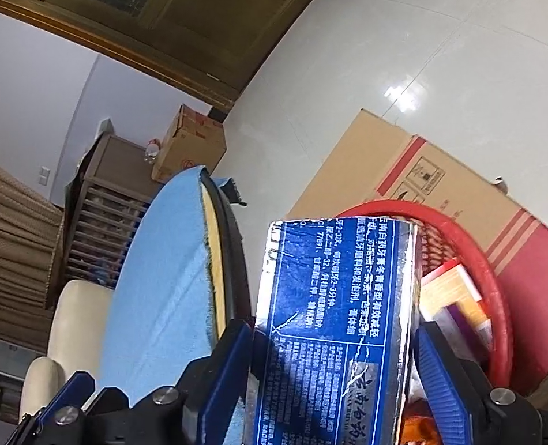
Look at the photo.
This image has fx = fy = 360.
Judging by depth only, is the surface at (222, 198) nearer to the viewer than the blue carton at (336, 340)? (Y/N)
N
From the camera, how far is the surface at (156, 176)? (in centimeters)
About 235.4 cm from the camera.
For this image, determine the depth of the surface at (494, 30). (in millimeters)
838 mm from the camera.
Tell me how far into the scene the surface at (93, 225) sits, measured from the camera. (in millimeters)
Its depth is about 2231 mm.
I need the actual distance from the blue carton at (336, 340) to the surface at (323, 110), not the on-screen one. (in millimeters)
Roughly 1525 mm.
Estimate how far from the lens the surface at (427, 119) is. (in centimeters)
The depth is 99.2 cm.
